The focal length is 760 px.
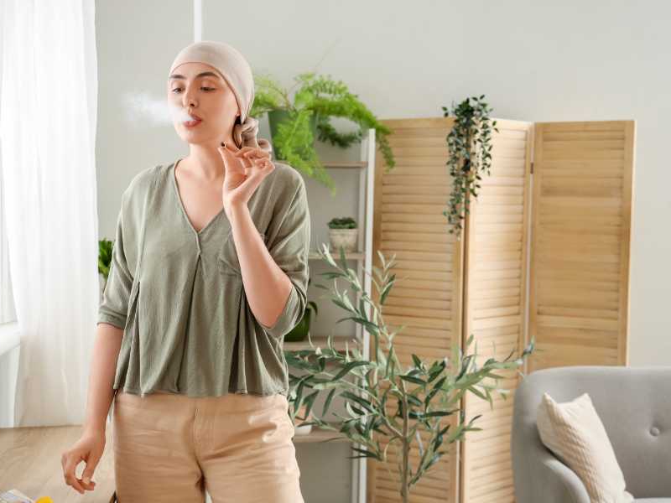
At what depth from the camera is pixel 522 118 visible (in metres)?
4.23

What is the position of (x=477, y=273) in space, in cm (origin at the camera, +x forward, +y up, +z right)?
(378, -11, 70)

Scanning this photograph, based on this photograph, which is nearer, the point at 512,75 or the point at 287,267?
the point at 287,267

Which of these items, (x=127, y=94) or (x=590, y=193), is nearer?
(x=127, y=94)

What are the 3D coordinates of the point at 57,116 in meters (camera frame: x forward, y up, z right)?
(2.25, 0.40, -0.83)

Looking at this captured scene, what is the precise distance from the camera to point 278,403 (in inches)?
58.4

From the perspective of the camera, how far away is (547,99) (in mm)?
4231

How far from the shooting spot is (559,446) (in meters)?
2.48

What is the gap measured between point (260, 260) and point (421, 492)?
9.23 feet

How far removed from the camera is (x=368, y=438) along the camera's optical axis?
2.94 m

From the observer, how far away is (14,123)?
7.12 ft

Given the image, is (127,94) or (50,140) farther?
(127,94)

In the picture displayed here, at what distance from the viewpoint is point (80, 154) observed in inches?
90.9

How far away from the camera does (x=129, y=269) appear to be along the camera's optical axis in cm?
153

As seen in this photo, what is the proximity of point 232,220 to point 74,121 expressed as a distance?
118cm

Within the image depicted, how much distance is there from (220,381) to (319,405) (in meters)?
2.78

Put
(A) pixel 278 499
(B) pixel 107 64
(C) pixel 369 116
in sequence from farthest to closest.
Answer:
(C) pixel 369 116
(B) pixel 107 64
(A) pixel 278 499

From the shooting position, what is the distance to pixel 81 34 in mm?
2336

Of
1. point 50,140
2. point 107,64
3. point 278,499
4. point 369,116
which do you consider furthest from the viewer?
point 369,116

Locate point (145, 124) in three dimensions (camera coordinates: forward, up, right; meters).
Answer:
(2.73, 0.46, -0.68)

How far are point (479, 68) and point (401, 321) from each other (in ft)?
4.86

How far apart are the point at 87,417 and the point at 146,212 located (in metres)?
0.42

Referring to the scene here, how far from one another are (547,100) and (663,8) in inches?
30.4
